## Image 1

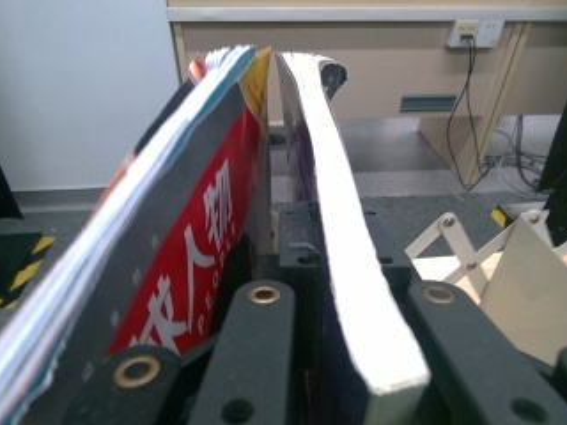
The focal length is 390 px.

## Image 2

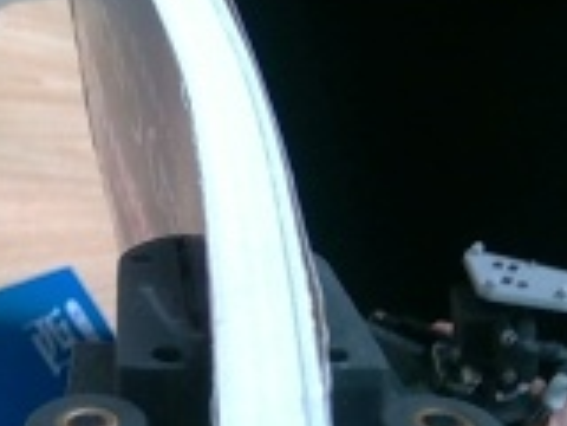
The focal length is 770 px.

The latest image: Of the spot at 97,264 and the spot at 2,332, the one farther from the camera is the spot at 97,264.
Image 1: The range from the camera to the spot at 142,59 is 1.27 metres.
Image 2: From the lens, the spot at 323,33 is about 1.31 metres away.
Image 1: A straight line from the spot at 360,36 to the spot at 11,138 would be 1.30 metres long.
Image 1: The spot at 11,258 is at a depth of 1.35 metres.
